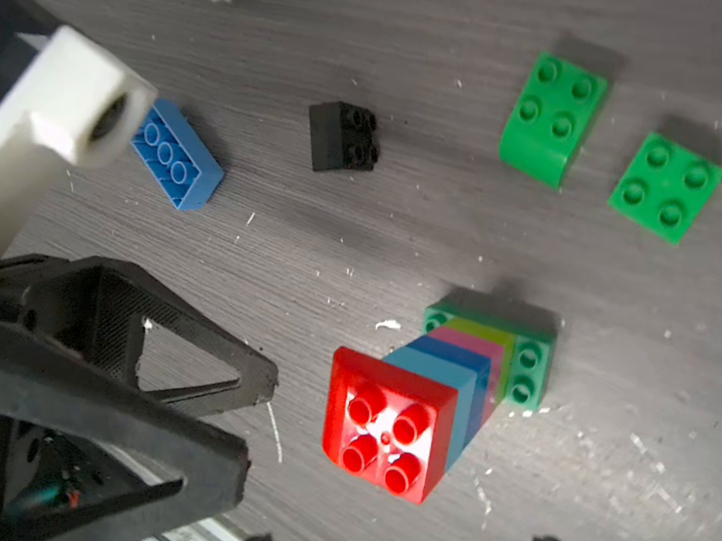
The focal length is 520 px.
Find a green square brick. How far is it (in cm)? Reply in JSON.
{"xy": [665, 186], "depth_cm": 21.0}
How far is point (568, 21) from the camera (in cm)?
23.8
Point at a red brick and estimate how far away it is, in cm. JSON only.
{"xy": [388, 433], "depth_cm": 16.8}
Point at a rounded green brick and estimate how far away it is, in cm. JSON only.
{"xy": [553, 126], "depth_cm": 22.5}
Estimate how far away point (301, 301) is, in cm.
32.4
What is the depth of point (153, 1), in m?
0.35
